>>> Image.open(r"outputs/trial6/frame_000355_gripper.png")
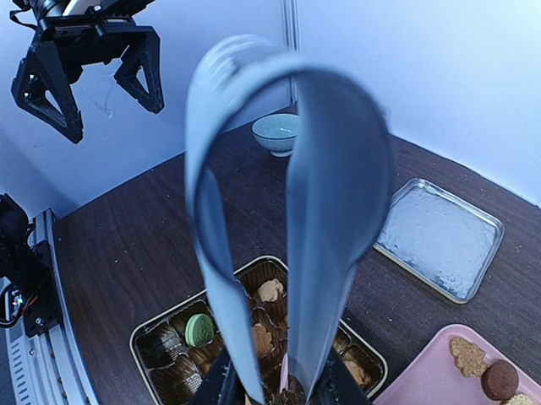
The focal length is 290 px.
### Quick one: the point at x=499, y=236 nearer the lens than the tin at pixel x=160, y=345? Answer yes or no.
No

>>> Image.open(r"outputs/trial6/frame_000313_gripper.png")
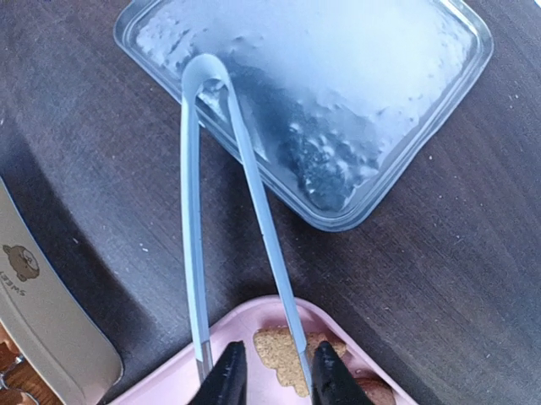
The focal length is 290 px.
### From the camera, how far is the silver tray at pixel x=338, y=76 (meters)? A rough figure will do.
0.14 metres

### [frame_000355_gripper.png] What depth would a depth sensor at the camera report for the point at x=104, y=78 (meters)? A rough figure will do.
0.47 metres

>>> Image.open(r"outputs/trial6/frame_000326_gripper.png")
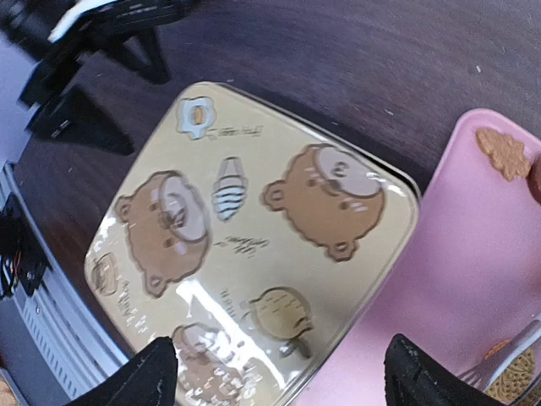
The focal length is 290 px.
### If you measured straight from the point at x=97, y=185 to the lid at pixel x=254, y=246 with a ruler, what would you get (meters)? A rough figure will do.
0.24 metres

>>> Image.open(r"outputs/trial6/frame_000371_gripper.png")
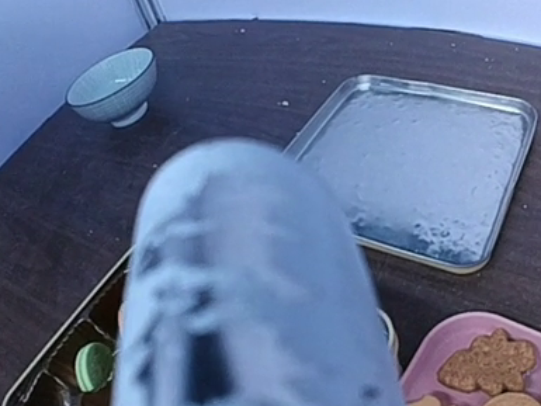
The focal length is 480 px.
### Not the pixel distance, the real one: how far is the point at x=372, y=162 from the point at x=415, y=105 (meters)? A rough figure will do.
0.08 metres

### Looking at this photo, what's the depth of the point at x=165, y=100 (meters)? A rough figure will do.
0.55 metres

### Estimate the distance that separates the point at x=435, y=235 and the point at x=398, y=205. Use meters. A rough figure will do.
0.04 metres

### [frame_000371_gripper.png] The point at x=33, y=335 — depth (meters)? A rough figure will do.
0.36 metres

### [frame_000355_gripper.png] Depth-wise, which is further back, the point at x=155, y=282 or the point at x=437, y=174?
The point at x=437, y=174

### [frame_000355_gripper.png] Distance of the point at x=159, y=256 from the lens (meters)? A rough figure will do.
0.39 metres

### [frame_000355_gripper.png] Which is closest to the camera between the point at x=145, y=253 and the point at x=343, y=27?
The point at x=145, y=253

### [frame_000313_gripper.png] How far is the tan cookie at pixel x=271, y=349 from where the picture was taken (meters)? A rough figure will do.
0.13 metres

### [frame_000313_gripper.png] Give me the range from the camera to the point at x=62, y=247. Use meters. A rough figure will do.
0.14 metres

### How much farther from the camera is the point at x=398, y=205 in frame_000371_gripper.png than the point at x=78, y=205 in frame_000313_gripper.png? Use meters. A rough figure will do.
0.19 metres

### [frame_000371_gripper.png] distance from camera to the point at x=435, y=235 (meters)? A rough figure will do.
0.31 metres

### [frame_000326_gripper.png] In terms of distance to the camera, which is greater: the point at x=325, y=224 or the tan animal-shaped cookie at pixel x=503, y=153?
The tan animal-shaped cookie at pixel x=503, y=153

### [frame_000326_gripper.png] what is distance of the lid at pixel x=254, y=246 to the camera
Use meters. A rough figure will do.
0.16 metres

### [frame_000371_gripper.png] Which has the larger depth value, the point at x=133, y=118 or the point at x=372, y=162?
The point at x=133, y=118

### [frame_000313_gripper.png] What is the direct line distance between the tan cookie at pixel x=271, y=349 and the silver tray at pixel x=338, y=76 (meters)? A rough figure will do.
0.15 metres

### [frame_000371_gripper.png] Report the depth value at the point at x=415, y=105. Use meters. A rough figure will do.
0.41 metres

